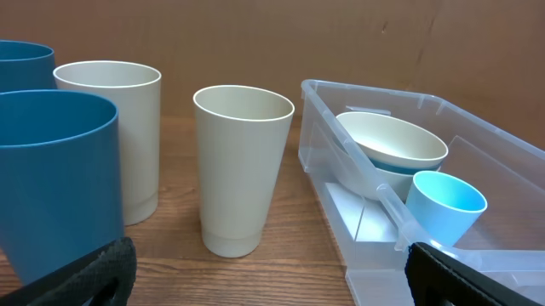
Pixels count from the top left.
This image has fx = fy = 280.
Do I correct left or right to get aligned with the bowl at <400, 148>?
The bowl at <400, 148>? right.
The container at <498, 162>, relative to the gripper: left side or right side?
Confirmed: right.
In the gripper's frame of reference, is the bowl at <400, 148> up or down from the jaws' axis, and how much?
Shift 5.1 inches down.
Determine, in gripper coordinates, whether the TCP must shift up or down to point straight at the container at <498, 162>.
The gripper should go down.
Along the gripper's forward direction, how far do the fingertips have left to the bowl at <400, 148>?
14.3 inches forward.
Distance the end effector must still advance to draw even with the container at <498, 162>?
About 10.8 inches.
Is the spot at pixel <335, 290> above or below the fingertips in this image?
In the image, the spot at pixel <335, 290> is below the fingertips.
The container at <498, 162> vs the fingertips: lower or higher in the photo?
In the photo, the container at <498, 162> appears higher than the fingertips.
